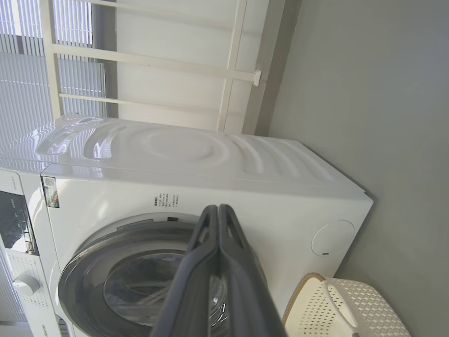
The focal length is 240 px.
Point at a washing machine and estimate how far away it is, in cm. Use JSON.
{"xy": [100, 187], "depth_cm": 42.2}
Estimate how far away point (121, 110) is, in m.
1.18
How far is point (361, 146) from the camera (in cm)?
59.0
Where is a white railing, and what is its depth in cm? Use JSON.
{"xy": [229, 73], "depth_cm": 112.6}
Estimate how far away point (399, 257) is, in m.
0.46
